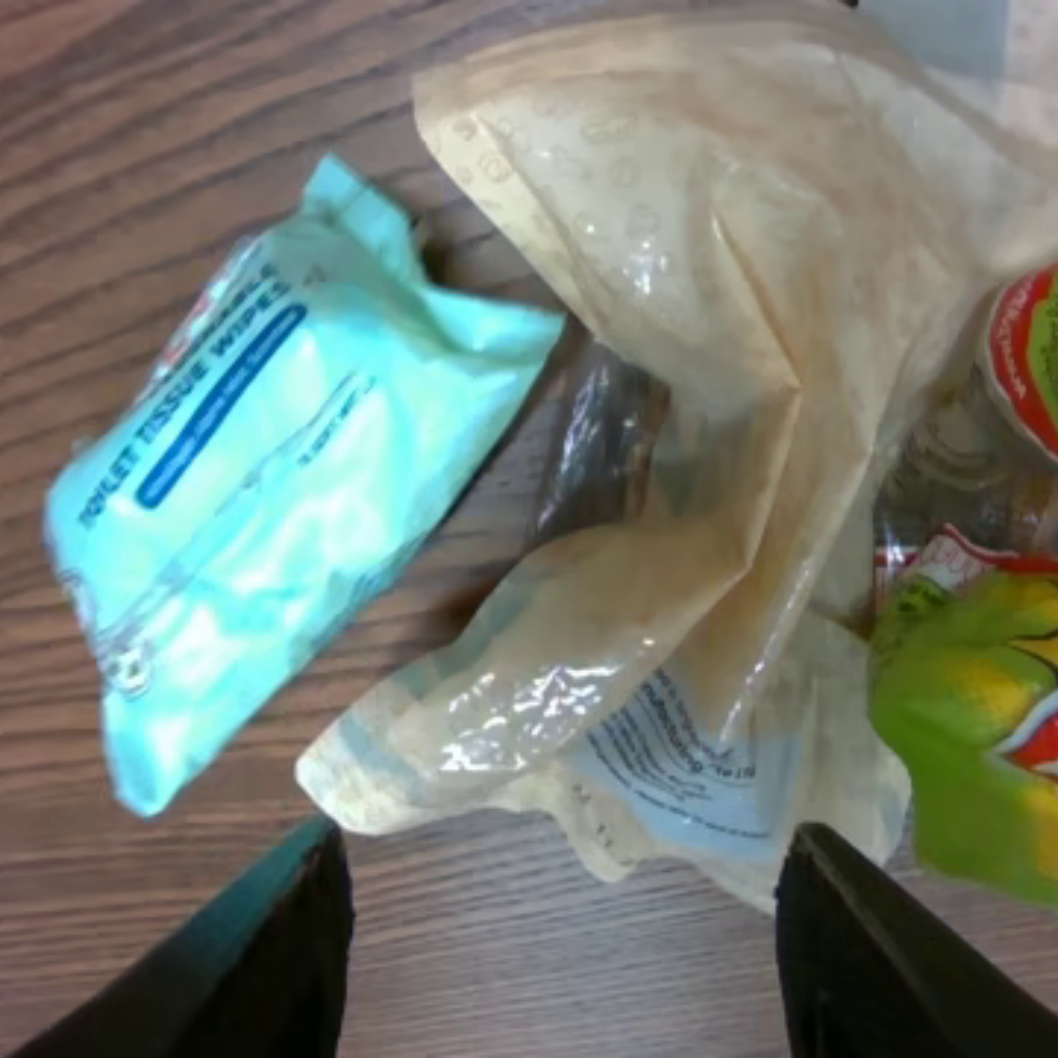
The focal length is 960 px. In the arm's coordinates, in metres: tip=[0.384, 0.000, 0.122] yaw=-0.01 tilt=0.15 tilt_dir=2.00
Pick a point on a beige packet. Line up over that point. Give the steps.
Beige packet: pixel (765, 192)
Where the gripper would land: (590, 579)
Offset right in the image: about 0.025 m
Offset up in the image: about 0.067 m
Image right, in the arm's axes = (cos(yaw), sin(yaw)) = (cos(-0.01), sin(-0.01)) = (1.000, -0.010)
Image up, in the arm's axes = (-sin(yaw), cos(yaw)) = (0.010, 1.000)
Move = offset right * image right + offset up * image up = 0.025 * (1.000, -0.010) + 0.067 * (0.010, 1.000) = (0.026, 0.067) m
Goal = tip + move = (0.384, 0.000) + (0.026, 0.067) = (0.410, 0.067) m
Length of the move = sqrt(0.026^2 + 0.067^2) = 0.072 m
Already lined up (within 0.02 m)? 0.072 >= 0.02, so no
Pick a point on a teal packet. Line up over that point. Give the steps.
Teal packet: pixel (245, 512)
Where the gripper would land: (590, 579)
Offset right in the image: about -0.063 m
Offset up in the image: about 0.012 m
Image right, in the arm's axes = (cos(yaw), sin(yaw)) = (cos(-0.01), sin(-0.01)) = (1.000, -0.010)
Image up, in the arm's axes = (-sin(yaw), cos(yaw)) = (0.010, 1.000)
Move = offset right * image right + offset up * image up = -0.063 * (1.000, -0.010) + 0.012 * (0.010, 1.000) = (-0.063, 0.013) m
Goal = tip + move = (0.384, 0.000) + (-0.063, 0.013) = (0.321, 0.013) m
Length of the move = sqrt((-0.063)^2 + 0.013^2) = 0.064 m
Already lined up (within 0.02 m)? 0.064 >= 0.02, so no
